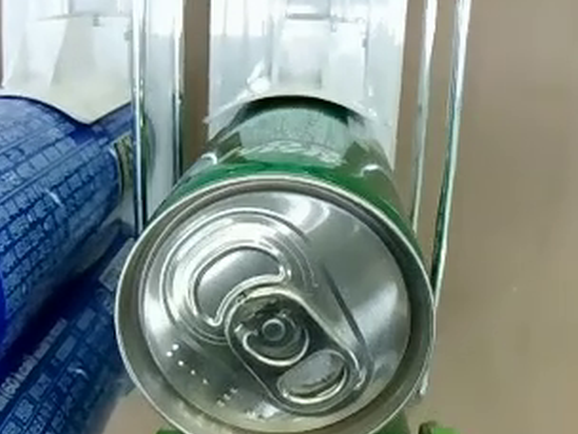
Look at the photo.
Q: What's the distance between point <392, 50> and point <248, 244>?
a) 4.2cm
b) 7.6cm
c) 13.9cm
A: c
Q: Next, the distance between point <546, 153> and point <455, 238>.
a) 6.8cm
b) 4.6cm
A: b
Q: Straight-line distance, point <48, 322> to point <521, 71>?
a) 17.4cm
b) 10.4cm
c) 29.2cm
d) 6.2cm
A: a
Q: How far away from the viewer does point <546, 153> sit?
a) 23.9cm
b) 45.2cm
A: a
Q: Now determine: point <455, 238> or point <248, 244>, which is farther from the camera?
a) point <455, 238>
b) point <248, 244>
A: a
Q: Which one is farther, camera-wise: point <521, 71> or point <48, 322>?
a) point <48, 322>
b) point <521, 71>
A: b
